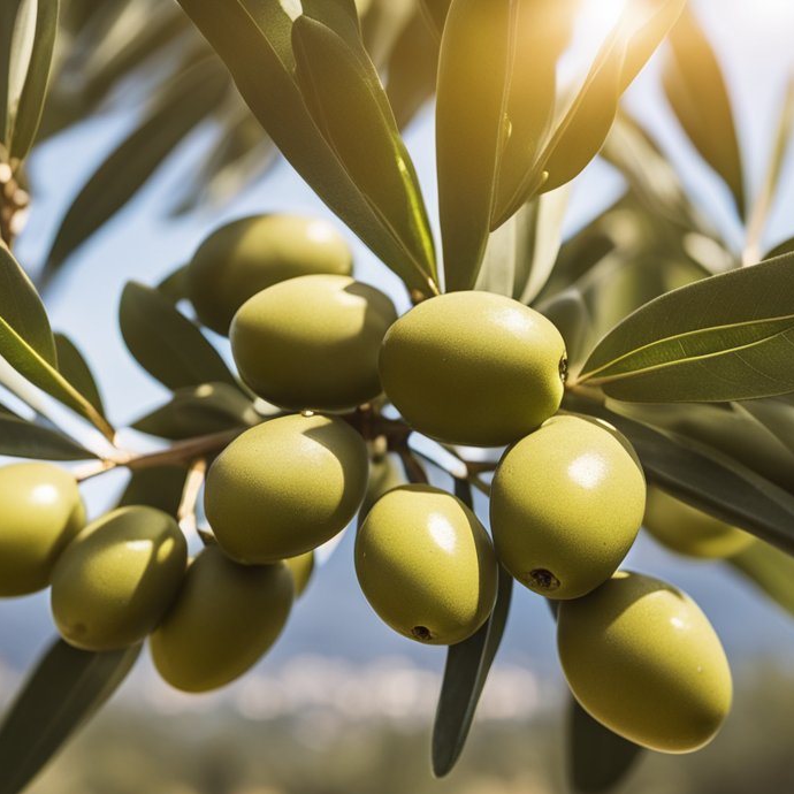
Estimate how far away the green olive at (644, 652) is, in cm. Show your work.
Opposite edges: (644, 575), (645, 749)
Physical size: about 2.1 cm
Size in the image = sqrt((645 - 644)^2 + (749 - 575)^2) = 174 px
Focal length: about 1150 px
Distance = focal length * physical size / size in the image = 1150 * 2.1 / 174 = 13.9 cm
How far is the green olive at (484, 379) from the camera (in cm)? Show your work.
Opposite edges: (378, 369), (565, 369)
Physical size: about 2.2 cm
Size in the image = 565 - 378 = 187 px
Distance = focal length * physical size / size in the image = 1150 * 2.2 / 187 = 13.5 cm
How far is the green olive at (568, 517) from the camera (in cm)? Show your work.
Opposite edges: (568, 411), (568, 600)
Physical size: about 2.1 cm
Size in the image = 600 - 411 = 189 px
Distance = focal length * physical size / size in the image = 1150 * 2.1 / 189 = 12.8 cm
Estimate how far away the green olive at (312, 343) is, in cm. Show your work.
Opposite edges: (232, 320), (395, 320)
Physical size: about 2.1 cm
Size in the image = 395 - 232 = 163 px
Distance = focal length * physical size / size in the image = 1150 * 2.1 / 163 = 14.8 cm
